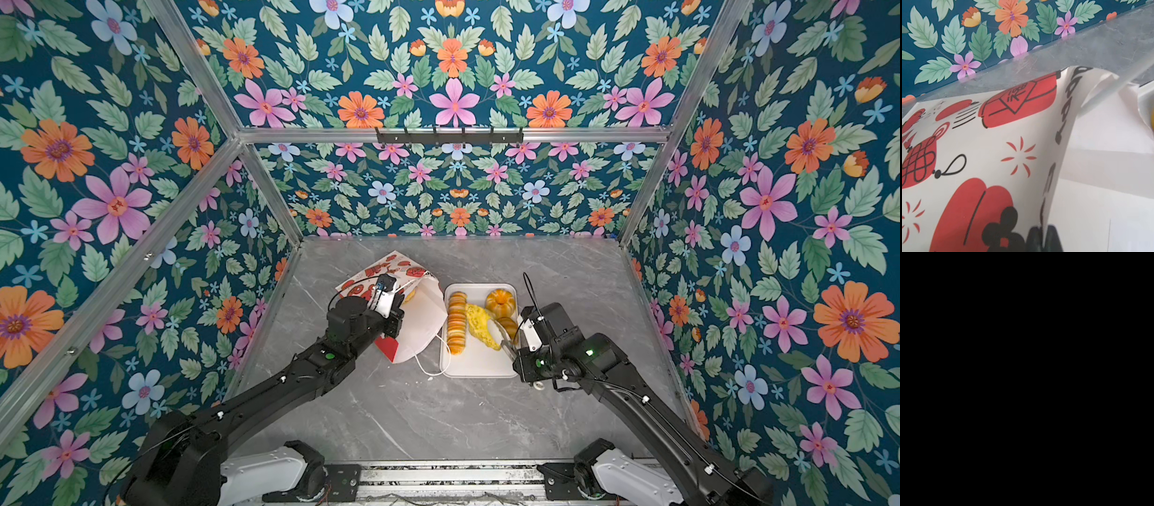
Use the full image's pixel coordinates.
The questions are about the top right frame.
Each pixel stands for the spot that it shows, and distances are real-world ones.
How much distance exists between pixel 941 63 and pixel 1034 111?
393mm

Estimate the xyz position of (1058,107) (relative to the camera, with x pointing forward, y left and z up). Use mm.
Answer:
(138, -18, 10)

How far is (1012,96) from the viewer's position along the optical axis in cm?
16.5

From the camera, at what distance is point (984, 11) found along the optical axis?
452 millimetres

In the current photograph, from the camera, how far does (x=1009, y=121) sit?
0.153 meters

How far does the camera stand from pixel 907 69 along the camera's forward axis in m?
0.465

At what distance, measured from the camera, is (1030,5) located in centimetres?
47.7

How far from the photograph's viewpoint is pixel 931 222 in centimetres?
14.3

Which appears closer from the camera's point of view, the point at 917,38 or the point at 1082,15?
the point at 917,38

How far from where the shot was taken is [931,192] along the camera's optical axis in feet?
0.501

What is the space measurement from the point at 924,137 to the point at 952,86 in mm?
311

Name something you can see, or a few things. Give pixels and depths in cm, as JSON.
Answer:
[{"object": "paper bag", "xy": [937, 184], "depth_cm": 15.3}]

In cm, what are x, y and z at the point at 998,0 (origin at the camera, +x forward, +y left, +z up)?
(44.8, 5.7, 22.6)

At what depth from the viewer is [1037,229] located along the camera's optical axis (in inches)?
3.61

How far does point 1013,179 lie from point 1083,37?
1.476 ft

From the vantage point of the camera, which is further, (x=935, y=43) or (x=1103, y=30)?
(x=1103, y=30)

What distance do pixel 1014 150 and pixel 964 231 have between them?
0.046 meters

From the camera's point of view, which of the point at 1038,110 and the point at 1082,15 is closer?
the point at 1038,110
